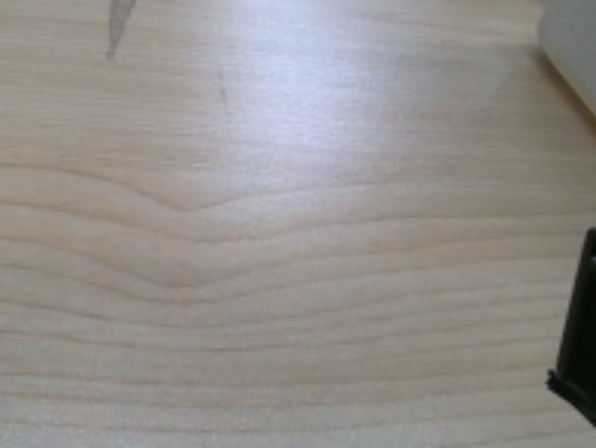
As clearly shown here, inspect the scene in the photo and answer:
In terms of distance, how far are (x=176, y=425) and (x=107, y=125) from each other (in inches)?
3.59

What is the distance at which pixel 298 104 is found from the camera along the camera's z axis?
8.12 inches

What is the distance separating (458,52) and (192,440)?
180 mm

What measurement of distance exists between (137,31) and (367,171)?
90 mm

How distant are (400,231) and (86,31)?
0.119 m

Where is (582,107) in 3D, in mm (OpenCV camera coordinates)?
(92, -38, 241)

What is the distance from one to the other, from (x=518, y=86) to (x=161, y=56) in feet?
0.401

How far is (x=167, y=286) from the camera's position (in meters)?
0.145

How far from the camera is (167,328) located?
0.138 meters

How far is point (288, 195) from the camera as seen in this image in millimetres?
177

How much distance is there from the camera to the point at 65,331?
13.0 cm

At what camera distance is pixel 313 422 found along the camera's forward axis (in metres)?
0.132

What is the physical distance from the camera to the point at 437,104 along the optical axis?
0.223 meters

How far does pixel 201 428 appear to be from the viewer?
0.124 m

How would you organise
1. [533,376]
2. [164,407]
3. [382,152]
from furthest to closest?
[382,152]
[533,376]
[164,407]

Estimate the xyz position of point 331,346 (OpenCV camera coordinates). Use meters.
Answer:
(0.007, 0.027, 0.146)

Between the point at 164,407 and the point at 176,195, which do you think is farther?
the point at 176,195

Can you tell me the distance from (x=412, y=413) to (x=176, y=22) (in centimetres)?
15.1

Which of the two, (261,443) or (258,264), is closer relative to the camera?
(261,443)

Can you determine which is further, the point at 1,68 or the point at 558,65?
the point at 558,65

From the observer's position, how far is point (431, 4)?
27.2 cm

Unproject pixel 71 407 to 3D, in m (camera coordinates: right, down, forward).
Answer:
(-0.043, 0.035, 0.119)

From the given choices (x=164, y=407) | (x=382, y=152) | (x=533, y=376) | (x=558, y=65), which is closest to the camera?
(x=164, y=407)
